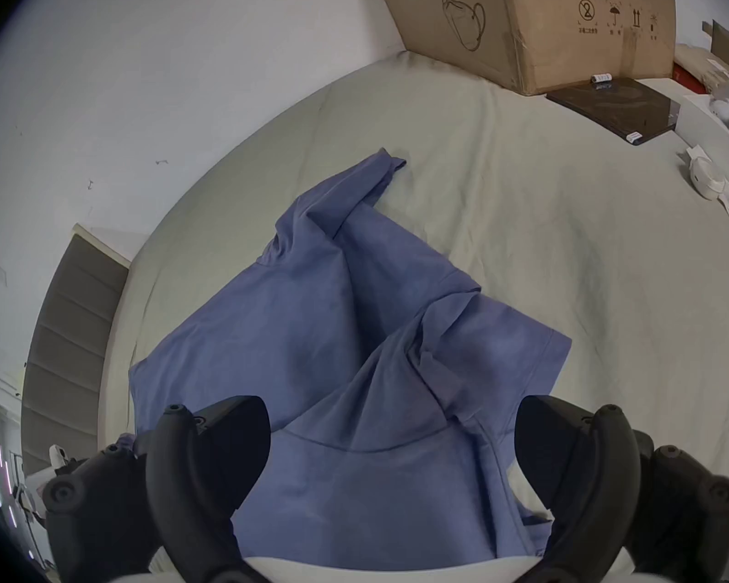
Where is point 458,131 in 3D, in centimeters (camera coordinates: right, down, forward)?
(11.6, -20.3, 27.3)

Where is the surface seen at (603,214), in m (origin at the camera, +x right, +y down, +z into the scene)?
(0.204, -0.066, 0.152)

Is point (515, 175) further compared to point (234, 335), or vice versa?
point (234, 335)

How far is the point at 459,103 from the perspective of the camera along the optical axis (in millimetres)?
305

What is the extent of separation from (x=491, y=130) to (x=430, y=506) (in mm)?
366

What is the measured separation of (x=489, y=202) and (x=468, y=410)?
17.8 centimetres

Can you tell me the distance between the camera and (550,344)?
0.140 m

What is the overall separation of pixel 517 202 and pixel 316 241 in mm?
191

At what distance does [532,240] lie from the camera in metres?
0.176

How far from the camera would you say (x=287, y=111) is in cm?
66.8

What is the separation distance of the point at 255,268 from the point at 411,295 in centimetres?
20.9

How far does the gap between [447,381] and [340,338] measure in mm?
98

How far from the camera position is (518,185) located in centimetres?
20.2

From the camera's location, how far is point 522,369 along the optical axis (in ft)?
0.464

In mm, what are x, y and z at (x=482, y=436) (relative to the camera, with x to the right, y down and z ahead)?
(64, 82, 121)

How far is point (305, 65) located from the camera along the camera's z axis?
60.0 centimetres

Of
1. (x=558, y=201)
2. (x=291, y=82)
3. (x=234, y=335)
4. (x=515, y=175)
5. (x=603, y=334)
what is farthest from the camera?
(x=291, y=82)

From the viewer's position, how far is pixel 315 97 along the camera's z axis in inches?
24.25

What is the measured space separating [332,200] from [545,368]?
237 millimetres

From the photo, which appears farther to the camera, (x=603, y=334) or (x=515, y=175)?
(x=515, y=175)

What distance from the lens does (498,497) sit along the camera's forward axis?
0.330 feet

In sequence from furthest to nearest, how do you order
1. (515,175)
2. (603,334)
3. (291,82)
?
(291,82) → (515,175) → (603,334)

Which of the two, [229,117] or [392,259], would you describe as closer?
[392,259]
